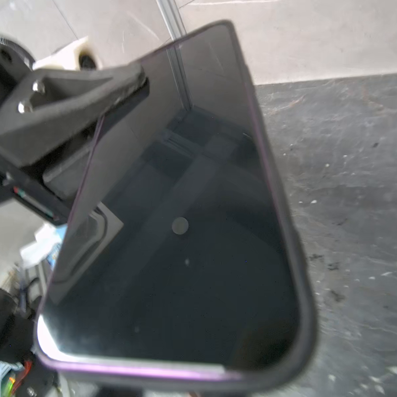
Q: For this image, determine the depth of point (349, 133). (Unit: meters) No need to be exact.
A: I'd say 0.39 m.
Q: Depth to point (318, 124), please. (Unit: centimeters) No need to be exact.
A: 43 cm, roughly.
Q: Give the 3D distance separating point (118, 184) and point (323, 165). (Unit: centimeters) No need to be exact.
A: About 36 cm.
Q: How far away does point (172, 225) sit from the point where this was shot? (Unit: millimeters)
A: The camera is 70 mm from point (172, 225).
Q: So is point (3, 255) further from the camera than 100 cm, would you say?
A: No.
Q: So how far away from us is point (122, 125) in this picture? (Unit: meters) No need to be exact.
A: The depth is 0.10 m.
